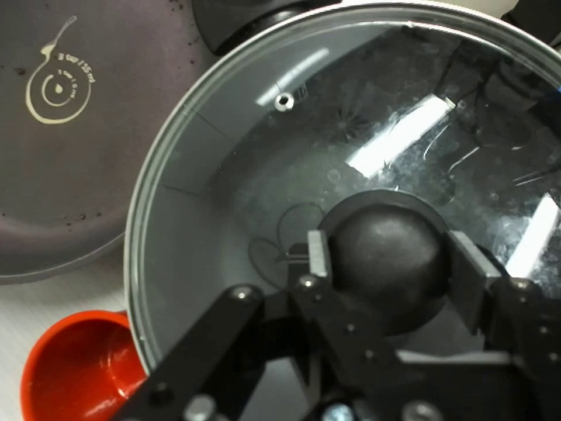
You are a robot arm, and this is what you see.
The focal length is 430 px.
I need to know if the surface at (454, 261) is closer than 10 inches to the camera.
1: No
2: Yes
2
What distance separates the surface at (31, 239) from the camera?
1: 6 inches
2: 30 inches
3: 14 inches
3
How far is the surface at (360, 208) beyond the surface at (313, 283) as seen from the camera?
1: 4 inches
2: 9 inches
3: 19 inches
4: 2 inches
4
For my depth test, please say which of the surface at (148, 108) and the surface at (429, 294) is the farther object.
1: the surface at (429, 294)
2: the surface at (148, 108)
2
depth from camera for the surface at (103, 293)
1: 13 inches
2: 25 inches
1
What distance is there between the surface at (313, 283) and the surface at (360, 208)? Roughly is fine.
2 inches
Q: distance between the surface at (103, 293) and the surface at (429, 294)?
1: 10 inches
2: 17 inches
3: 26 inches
1
